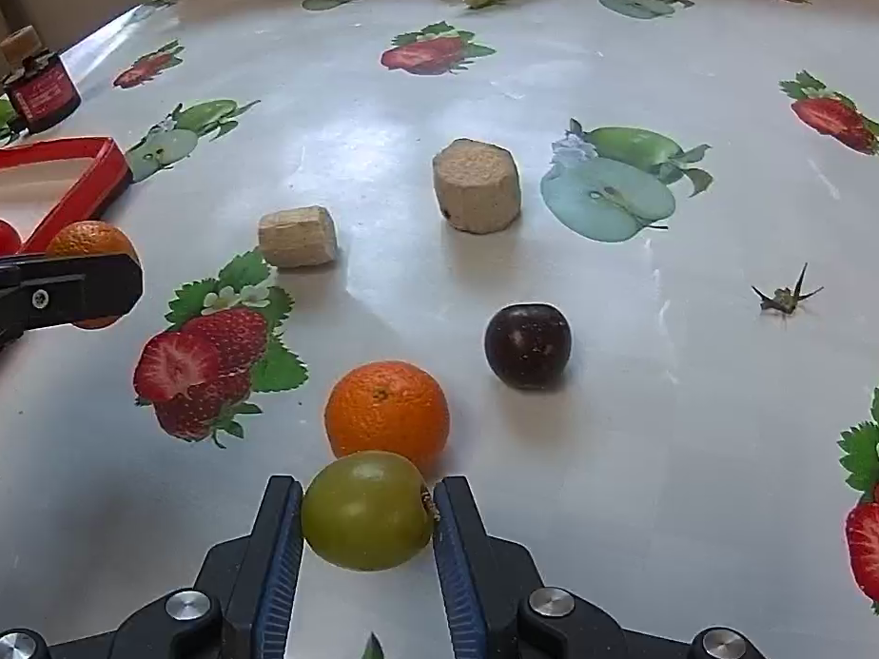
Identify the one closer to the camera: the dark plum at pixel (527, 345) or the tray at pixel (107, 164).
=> It looks like the dark plum is nearer.
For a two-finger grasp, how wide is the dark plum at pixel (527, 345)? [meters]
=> 0.027 m
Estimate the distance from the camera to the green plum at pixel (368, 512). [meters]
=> 0.111 m from the camera.
